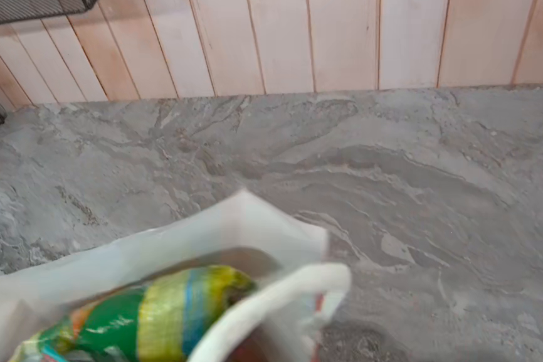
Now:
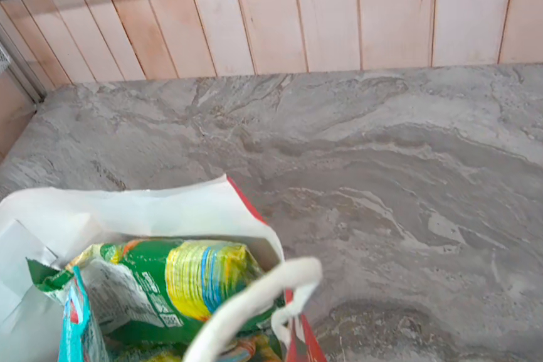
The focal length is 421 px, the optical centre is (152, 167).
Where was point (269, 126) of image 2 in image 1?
[230, 148]
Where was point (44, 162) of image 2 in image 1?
[7, 188]
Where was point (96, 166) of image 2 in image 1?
[60, 192]
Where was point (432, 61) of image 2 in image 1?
[378, 84]
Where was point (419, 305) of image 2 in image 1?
[376, 325]
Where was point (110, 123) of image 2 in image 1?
[73, 146]
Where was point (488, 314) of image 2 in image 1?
[437, 331]
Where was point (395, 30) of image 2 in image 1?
[344, 56]
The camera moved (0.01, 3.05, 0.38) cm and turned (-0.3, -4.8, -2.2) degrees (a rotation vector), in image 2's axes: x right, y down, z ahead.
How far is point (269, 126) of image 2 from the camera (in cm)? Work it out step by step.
In image 1: (230, 148)
Lens distortion: small
With the camera's turn undone = (230, 148) rotated by (0.3, 4.8, 2.2) degrees = (268, 149)
Parallax in y = 149 − 126 = 23 px
Pixels from centre = 149 − 167 = -18 px
Depth = (focal length × move down − pixels from centre × move ahead) ÷ parallax = (421 × 3.05 − (-18) × 0.38) ÷ 23 = (1284.05 − (-6.84)) ÷ 23 = 1290.89 ÷ 23 = 56.1 cm
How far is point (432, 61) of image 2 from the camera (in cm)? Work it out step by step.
In image 1: (378, 84)
Lens distortion: small, but non-square pixels can throw off triangulation
Depth by eye ≈ 51.4 cm
